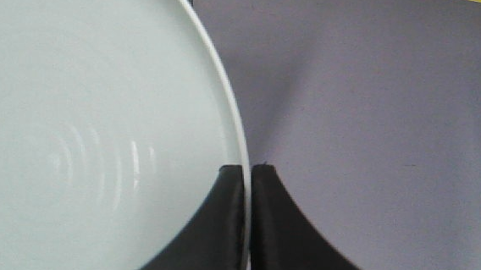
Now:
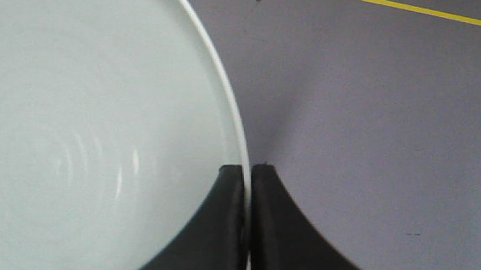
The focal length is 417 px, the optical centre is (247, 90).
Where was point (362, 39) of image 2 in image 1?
[359, 12]
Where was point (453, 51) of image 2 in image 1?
[442, 22]
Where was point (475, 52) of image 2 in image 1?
[462, 22]
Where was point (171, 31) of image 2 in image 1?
moved
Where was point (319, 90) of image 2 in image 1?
[323, 55]
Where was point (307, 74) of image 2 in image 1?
[311, 42]
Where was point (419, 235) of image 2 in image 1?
[414, 168]
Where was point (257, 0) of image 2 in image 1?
out of view
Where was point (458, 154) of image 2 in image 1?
[447, 105]
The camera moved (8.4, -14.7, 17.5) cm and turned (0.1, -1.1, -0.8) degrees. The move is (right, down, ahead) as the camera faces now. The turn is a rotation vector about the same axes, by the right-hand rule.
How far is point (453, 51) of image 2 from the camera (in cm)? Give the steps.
Same point in image 1: (442, 22)
Lens distortion: small
Corrected for the turn = (442, 22) rotated by (-0.1, 1.1, 0.8) degrees = (453, 25)
Disparity in y = 25 − 51 = -26 px
Pixels from centre = 25 − 90 = -65 px
Depth = (focal length × move down − pixels from centre × move ahead) ÷ disparity = (417 × (-14.7) − (-65) × 17.5) ÷ (-26) = (-6129.9 − (-1137.5)) ÷ (-26) = -4992.4 ÷ (-26) = 192.0 cm
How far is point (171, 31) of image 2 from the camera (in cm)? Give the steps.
Same point in image 1: it moved, so can't triangulate
Depth by eye ≈ 14.1 cm
